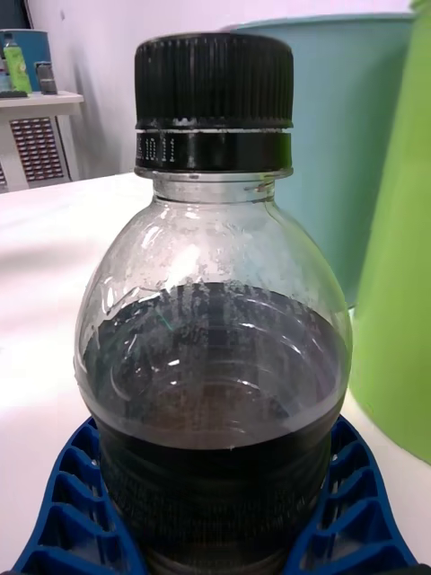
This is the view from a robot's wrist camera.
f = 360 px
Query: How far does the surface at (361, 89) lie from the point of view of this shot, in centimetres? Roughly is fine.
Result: 23 centimetres
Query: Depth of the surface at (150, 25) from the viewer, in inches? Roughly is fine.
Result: 36 inches
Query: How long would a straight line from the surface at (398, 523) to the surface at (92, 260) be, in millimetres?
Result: 384 millimetres
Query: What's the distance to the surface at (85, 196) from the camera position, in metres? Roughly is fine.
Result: 0.66 metres
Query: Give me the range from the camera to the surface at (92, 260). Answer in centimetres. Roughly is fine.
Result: 43 centimetres
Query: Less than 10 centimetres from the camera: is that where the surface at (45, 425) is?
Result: no
